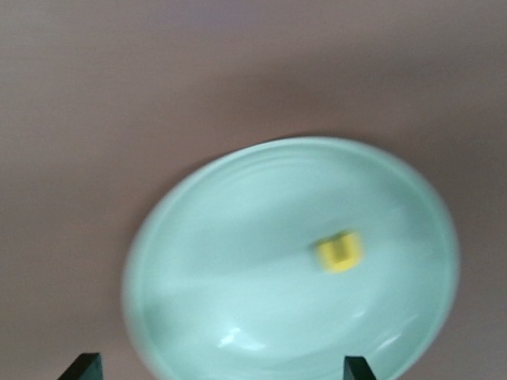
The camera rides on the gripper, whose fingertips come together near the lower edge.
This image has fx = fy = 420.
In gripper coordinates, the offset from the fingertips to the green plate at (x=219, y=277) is 1.0 cm to the left, 0.8 cm up and 10.1 cm forward.
